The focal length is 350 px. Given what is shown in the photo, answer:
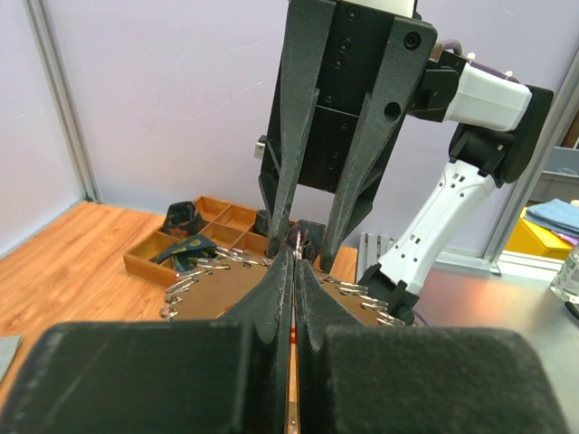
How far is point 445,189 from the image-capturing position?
49.9 cm

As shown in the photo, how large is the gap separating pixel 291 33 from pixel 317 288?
12.3 centimetres

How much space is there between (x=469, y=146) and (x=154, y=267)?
1.845 ft

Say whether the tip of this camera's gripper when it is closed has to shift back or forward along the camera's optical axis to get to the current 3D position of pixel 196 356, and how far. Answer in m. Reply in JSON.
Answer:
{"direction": "back", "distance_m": 0.117}

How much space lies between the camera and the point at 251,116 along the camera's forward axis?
2.491ft

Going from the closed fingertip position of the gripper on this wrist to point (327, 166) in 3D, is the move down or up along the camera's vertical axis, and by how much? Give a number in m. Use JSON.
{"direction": "up", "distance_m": 0.050}

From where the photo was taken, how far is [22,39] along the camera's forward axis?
0.705 meters

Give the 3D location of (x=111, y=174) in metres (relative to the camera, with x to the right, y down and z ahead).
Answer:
(-0.478, -0.118, 0.914)

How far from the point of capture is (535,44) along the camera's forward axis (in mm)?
595

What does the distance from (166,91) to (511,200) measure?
2.525 ft

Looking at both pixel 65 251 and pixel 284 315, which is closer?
pixel 284 315

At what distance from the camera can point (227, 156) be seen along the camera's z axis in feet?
2.694

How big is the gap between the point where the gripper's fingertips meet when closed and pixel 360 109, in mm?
93

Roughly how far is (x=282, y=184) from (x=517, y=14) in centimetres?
64.8

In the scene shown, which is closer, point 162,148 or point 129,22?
point 129,22

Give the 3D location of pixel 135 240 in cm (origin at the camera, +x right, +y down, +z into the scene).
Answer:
(-35.8, 4.4, 78.8)

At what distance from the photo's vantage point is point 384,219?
33.01 inches

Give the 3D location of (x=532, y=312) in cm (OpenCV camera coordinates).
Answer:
(46.4, 18.0, 68.2)

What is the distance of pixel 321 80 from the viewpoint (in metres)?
0.182

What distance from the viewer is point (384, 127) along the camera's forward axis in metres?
0.165

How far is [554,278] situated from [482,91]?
22.29 inches

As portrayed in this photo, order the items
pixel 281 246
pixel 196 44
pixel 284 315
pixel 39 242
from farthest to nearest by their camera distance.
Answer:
pixel 39 242
pixel 196 44
pixel 281 246
pixel 284 315

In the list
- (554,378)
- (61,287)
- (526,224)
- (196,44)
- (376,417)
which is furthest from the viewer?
(526,224)

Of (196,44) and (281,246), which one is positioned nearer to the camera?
(281,246)

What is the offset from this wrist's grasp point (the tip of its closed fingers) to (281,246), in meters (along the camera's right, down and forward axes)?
(-0.005, -0.007, 0.005)

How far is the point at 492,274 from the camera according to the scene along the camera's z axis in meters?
0.771

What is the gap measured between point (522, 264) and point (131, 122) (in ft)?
3.159
